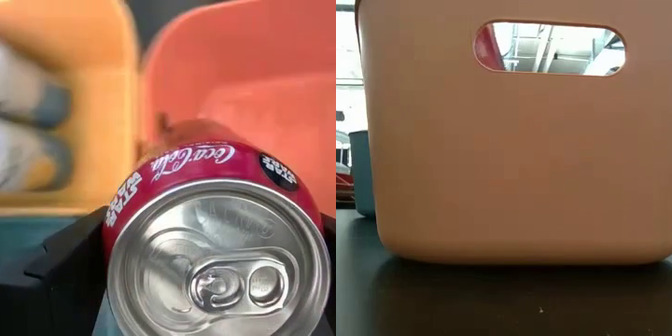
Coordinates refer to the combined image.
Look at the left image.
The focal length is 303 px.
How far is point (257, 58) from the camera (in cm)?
27.4
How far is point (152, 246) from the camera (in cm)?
8.4
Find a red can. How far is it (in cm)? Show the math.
Position in the image: (215, 244)
Endpoints: (103, 228), (322, 228)
Size in the image = 322 - 103 = 219 px
Actual size: about 5.9 cm
Depth = focal length * actual size / size in the image = 303 * 5.9 / 219 = 8.2 cm
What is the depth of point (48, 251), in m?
0.07
